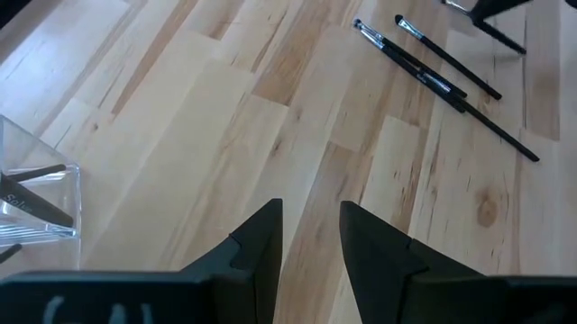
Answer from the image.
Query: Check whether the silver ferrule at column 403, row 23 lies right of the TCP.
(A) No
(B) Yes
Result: B
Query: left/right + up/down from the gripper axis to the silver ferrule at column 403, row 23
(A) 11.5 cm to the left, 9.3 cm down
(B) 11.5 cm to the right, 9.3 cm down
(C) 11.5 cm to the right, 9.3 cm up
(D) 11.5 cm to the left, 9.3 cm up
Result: C
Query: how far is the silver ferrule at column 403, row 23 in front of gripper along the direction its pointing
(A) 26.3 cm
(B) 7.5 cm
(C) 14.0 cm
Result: A
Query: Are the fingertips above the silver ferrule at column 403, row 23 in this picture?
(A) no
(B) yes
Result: A
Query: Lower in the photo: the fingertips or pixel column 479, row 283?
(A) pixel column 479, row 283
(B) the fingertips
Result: A
